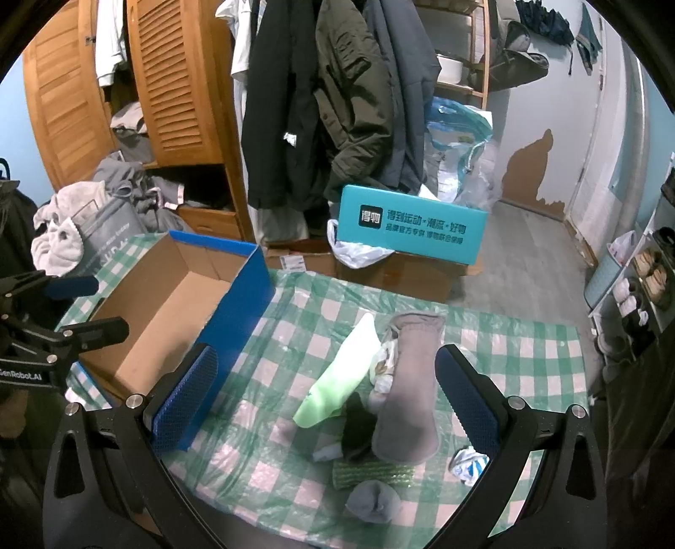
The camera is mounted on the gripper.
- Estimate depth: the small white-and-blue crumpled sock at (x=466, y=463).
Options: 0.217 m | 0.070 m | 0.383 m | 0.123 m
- 0.217 m
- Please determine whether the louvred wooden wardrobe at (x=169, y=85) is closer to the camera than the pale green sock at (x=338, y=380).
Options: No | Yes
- No
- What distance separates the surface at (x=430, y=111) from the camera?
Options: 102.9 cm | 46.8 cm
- 46.8 cm
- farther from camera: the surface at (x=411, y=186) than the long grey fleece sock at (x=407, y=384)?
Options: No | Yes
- Yes
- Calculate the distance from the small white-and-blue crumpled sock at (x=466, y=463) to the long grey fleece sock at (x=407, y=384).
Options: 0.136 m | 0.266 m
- 0.136 m
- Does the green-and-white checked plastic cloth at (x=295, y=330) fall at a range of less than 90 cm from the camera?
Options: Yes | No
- Yes
